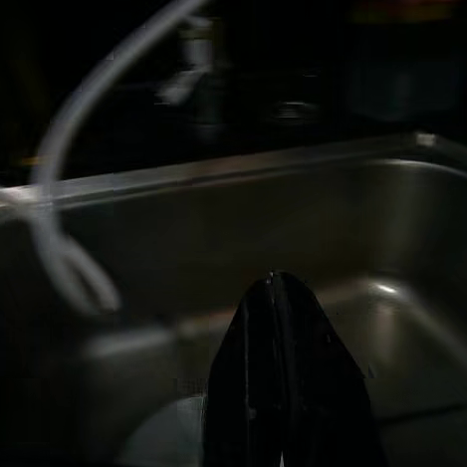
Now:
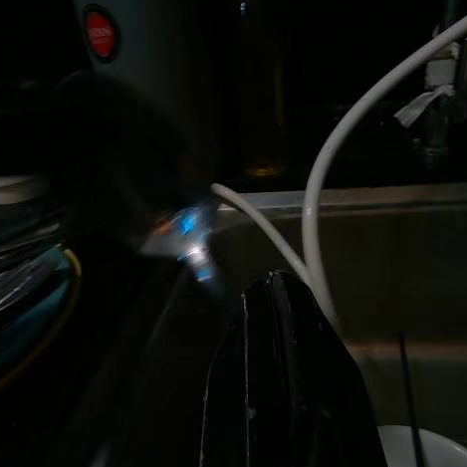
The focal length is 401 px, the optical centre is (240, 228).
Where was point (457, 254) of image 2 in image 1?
[238, 224]
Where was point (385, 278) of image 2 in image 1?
[177, 257]
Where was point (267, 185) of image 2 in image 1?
[34, 175]
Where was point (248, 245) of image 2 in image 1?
[16, 245]
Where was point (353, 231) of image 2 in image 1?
[136, 215]
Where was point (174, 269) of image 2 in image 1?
out of view
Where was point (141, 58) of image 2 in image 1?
out of view
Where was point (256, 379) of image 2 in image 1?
on the gripper
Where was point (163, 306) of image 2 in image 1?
out of view
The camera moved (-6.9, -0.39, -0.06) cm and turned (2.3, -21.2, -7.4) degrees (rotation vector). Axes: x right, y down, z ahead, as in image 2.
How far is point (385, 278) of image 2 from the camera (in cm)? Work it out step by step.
Same point in image 1: (177, 257)
Lens distortion: small
With the camera's turn undone = (177, 257) rotated by (-2.3, 21.2, 7.4) degrees = (322, 275)
Parallax in x = 322 - 385 = -63 px
Pixels from centre = 322 - 240 = 82 px
Depth = (focal length * move right - pixels from centre * move ahead) / parallax = (401 * (-6.9) - 82 * (-0.06)) / (-63) = (-2766.9 - (-4.92)) / (-63) = -2761.98 / (-63) = 43.8 cm
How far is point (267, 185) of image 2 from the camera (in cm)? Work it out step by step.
Same point in image 1: (34, 175)
Lens distortion: small
With the camera's turn undone = (34, 175) rotated by (-2.3, 21.2, 7.4) degrees = (204, 182)
Parallax in x = 204 - 267 = -63 px
Pixels from centre = 204 - 240 = -36 px
Depth = (focal length * move right - pixels from centre * move ahead) / parallax = (401 * (-6.9) - (-36) * (-0.06)) / (-63) = (-2766.9 - 2.16) / (-63) = -2769.06 / (-63) = 44.0 cm
